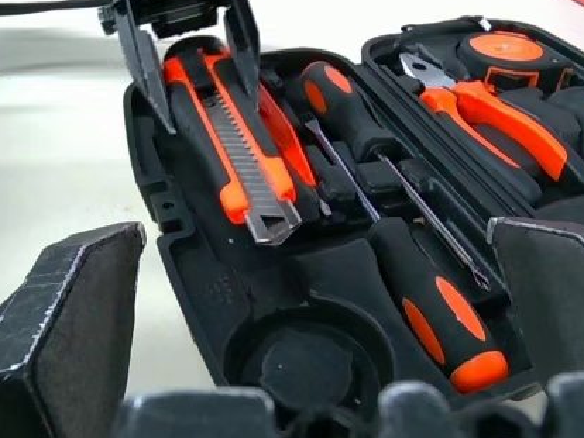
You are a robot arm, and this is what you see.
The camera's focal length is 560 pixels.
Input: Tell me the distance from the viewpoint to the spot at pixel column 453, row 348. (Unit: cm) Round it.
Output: 20 cm.
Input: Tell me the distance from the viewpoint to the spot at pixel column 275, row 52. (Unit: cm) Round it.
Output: 35 cm.
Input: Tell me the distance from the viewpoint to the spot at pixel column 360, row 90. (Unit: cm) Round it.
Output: 33 cm.
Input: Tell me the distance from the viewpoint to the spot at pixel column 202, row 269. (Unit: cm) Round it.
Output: 22 cm.
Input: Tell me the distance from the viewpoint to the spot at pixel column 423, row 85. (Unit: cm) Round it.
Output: 34 cm.
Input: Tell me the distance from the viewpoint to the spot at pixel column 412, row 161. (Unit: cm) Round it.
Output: 28 cm.
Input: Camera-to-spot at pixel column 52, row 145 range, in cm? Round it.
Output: 31 cm.
